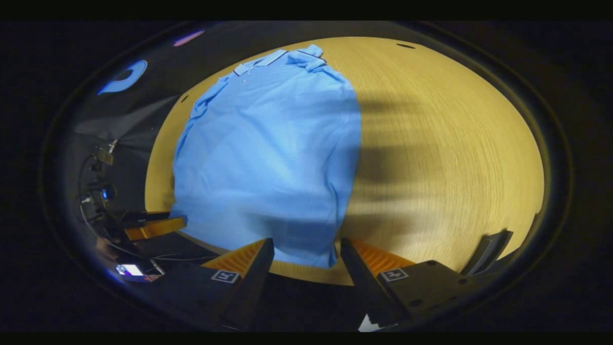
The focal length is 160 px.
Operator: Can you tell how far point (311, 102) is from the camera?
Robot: 0.204 m
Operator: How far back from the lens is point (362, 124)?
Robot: 0.174 m
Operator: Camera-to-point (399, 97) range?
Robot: 0.161 m
